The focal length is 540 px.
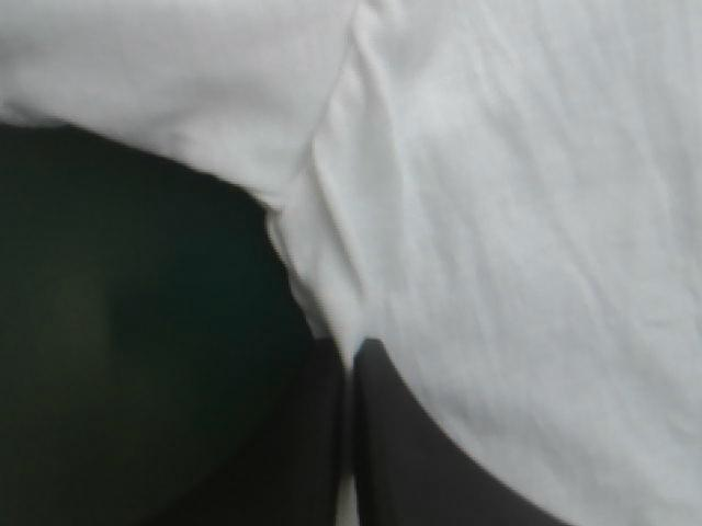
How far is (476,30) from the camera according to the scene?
0.11 meters

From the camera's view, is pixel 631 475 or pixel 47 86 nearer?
pixel 47 86

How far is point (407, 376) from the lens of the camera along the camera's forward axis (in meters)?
0.12

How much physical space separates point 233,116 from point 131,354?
5.5 cm

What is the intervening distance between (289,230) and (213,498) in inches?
2.19

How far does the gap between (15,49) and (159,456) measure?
86 millimetres

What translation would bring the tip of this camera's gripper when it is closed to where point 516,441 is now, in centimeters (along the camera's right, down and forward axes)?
(3.7, 1.5, 0.4)

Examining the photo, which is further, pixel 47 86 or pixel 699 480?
pixel 699 480

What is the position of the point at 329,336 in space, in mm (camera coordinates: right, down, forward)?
(-4, 22, 116)

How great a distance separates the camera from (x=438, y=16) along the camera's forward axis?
0.10m

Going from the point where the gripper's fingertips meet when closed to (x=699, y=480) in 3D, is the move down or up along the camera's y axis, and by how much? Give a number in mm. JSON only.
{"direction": "down", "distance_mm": 27}

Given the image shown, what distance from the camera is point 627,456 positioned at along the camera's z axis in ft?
0.42

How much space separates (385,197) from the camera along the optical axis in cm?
10.9

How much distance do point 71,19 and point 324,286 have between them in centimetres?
6.6

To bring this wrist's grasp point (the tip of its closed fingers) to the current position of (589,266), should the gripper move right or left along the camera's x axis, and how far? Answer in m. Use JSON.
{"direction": "right", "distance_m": 0.050}

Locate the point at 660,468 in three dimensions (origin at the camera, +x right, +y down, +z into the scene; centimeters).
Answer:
(7.4, 5.5, 12.8)

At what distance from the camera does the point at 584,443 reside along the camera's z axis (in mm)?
125

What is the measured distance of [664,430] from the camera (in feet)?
0.41

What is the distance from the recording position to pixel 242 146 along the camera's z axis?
0.10m

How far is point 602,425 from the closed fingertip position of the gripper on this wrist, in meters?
0.06

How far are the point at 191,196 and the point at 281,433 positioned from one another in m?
0.05

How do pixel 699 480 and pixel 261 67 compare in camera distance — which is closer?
pixel 261 67

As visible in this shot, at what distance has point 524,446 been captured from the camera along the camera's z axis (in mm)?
125

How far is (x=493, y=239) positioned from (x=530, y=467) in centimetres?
5.5

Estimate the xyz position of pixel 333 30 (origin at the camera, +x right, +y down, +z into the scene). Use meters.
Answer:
(-0.002, -0.039, 0.102)
